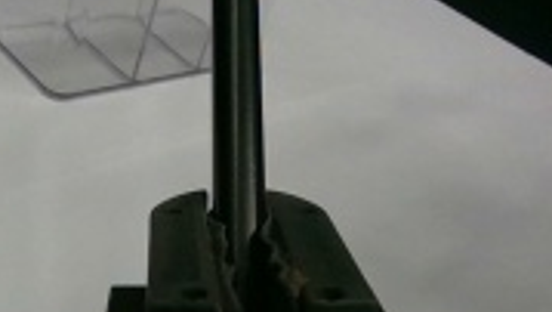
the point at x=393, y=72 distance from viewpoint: 16.7 in.
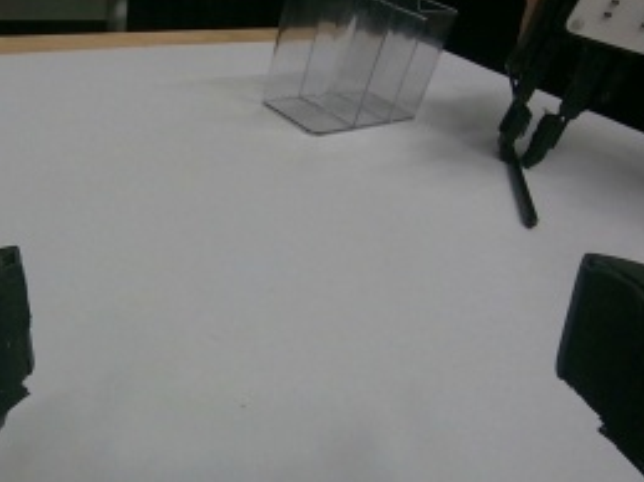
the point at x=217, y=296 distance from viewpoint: 8.6 in.
